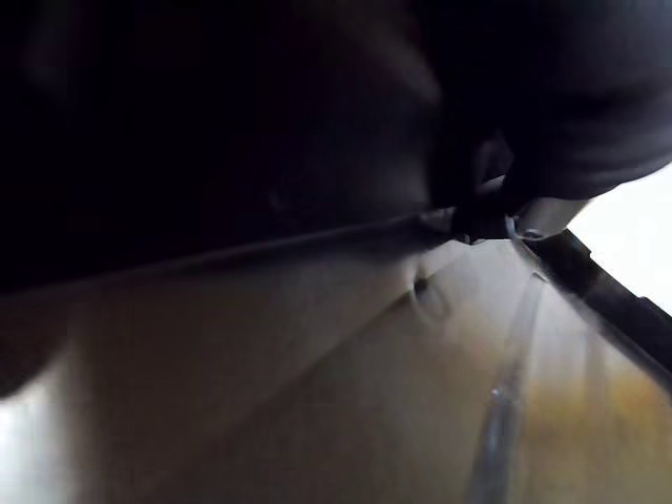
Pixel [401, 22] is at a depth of 9.6 cm.
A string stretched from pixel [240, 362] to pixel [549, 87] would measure 10.6 cm.
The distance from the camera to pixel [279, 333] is 8.7 cm.
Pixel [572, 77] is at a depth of 8.2 cm.
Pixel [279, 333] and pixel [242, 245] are 2.6 cm apart.
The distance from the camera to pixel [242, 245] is 8.8 cm.
